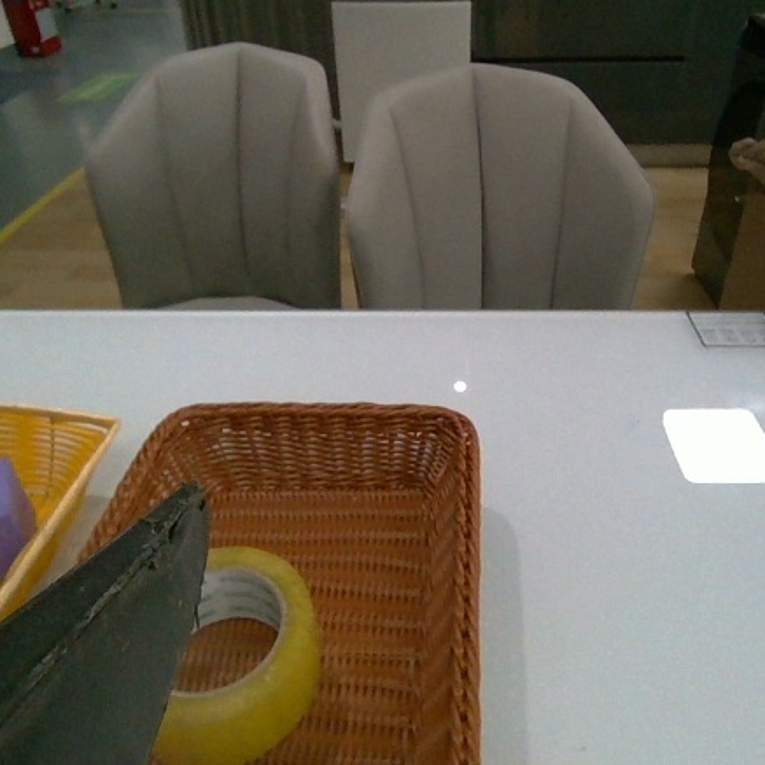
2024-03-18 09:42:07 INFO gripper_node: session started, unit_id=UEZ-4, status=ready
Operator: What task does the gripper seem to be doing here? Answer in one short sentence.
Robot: It seems to be reaching for the roll of tape, or has just put it down.
Operator: So is the tape at <261, 669> closer to the fingertips, or the brown basket at <407, 538>? Use a full sentence.
Robot: Comparing the tape at <261, 669> with the brown basket at <407, 538>, the fingertips are nearer to the tape.
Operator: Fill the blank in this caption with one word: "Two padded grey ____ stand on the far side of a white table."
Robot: chairs
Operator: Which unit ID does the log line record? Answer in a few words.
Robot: UEZ-4
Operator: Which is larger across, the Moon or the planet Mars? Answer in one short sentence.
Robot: Mars is larger across than the Moon.
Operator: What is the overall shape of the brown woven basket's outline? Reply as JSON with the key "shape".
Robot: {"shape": "rectangle"}
